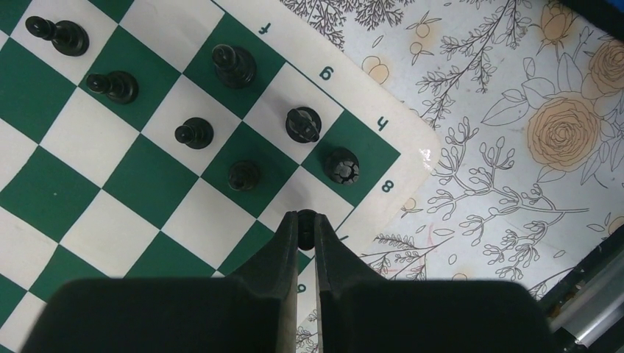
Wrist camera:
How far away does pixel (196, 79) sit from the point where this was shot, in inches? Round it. 6 in
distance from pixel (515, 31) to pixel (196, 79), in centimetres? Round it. 16 cm
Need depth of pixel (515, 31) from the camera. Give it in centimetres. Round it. 16 cm
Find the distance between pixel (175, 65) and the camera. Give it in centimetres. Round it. 16 cm
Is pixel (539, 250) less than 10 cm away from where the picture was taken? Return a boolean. false
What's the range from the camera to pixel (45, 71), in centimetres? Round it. 15 cm
